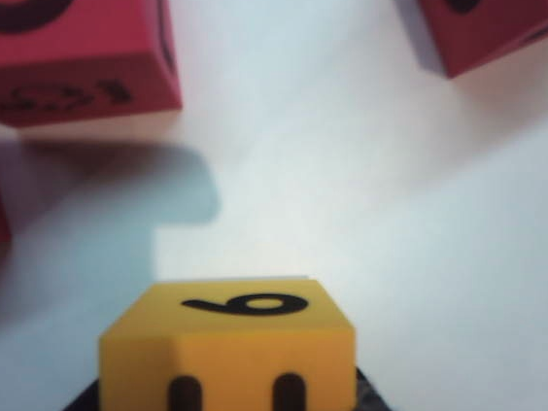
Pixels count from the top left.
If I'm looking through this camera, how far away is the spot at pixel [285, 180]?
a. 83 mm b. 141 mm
b
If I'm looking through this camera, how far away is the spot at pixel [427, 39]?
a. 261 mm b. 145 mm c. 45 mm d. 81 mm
b
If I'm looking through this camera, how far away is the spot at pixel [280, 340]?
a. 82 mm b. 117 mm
a
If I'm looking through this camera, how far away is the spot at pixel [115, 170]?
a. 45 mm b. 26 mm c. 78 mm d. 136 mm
d
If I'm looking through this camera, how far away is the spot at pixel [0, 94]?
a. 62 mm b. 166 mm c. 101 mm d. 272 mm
c
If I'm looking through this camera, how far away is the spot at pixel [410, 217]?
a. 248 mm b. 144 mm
b
